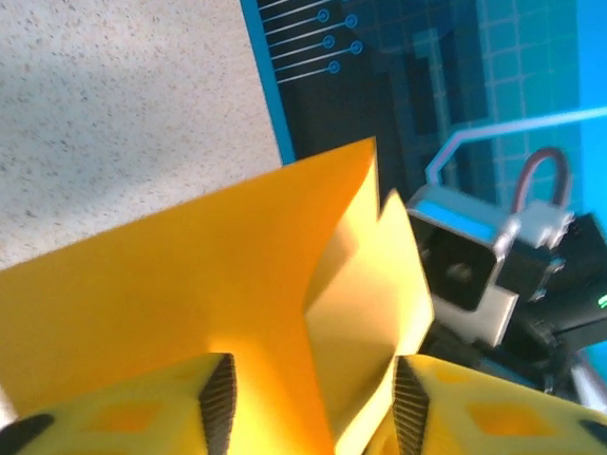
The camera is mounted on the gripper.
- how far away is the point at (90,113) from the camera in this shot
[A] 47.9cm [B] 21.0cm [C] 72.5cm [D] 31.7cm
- D
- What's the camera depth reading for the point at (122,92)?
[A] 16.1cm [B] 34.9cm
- B
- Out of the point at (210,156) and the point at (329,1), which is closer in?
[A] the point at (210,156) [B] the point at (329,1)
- A
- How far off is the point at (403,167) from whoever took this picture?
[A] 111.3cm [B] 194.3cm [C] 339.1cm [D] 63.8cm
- D
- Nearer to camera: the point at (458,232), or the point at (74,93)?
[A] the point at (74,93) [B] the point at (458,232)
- B
